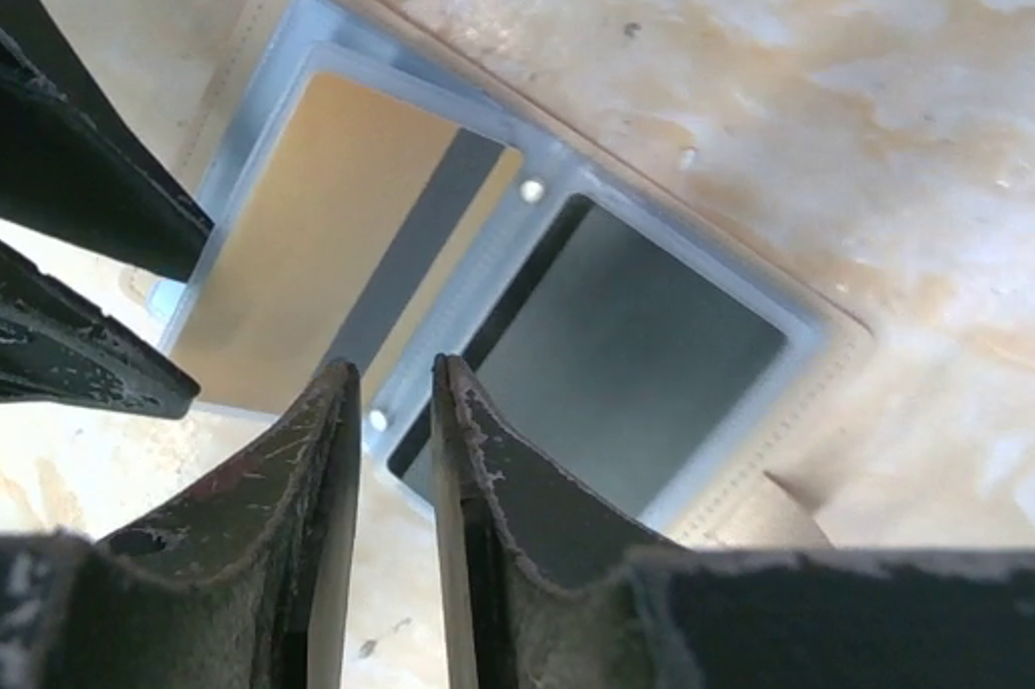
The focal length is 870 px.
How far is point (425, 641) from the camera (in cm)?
24.2
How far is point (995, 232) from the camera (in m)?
0.174
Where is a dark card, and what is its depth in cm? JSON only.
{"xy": [632, 350], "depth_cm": 20.2}
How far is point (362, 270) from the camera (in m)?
0.215
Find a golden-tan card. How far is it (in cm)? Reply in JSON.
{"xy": [300, 240], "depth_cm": 21.3}
